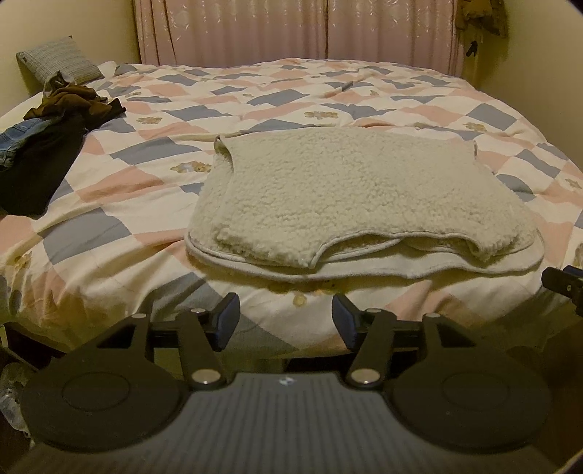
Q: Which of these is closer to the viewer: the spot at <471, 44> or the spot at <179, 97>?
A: The spot at <179, 97>
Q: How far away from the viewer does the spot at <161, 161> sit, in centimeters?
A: 46.7cm
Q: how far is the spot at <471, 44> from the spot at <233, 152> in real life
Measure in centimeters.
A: 228.0cm
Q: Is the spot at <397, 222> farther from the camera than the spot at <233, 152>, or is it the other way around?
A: The spot at <233, 152>
